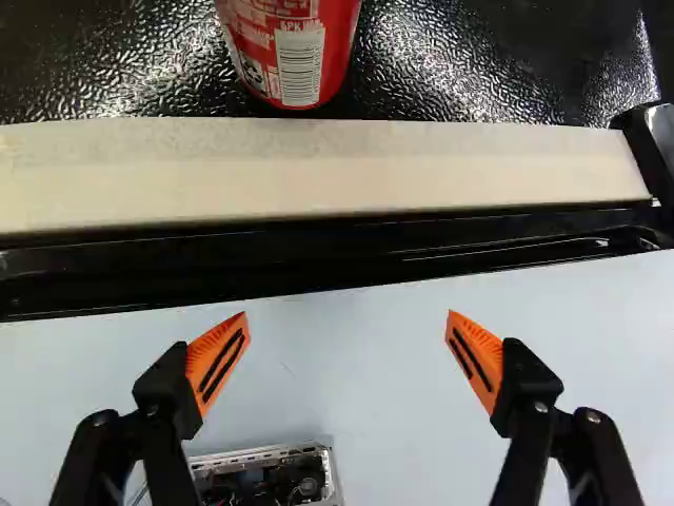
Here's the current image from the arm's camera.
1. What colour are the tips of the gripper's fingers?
Orange
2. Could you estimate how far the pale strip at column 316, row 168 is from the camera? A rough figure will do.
13 cm
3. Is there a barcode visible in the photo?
Yes, there is.
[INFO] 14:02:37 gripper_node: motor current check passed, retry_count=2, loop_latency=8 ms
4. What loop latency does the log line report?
8 ms
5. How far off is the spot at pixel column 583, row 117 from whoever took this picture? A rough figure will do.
17 cm
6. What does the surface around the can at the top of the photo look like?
It is a shiny black surface with a bumpy texture.
